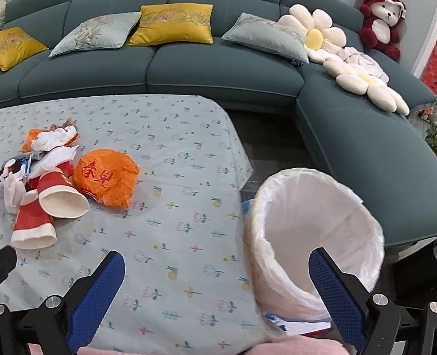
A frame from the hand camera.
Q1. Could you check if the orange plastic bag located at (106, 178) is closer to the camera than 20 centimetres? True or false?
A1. False.

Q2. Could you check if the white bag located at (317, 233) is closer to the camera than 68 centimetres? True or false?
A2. True.

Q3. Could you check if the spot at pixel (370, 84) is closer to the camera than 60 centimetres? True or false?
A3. False.

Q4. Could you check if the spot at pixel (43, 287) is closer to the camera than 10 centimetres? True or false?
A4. False.

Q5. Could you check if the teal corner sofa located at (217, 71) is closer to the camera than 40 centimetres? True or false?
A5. False.

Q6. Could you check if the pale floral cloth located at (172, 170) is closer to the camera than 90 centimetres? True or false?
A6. True.

